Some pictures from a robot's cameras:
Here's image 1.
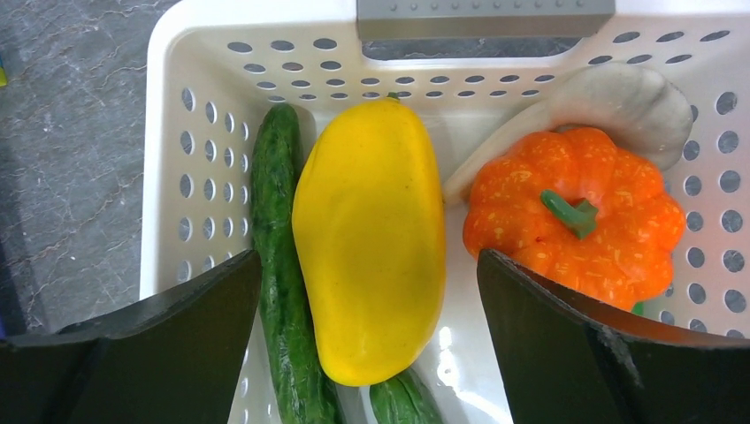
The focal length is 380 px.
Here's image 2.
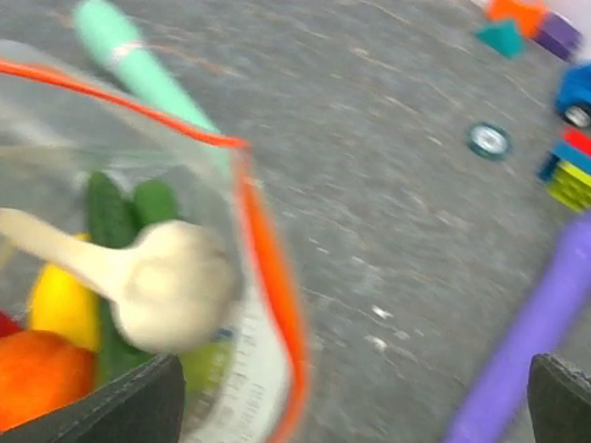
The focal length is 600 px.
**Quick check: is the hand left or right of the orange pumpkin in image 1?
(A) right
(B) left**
(B) left

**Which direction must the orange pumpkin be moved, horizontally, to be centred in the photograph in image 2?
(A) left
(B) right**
(B) right

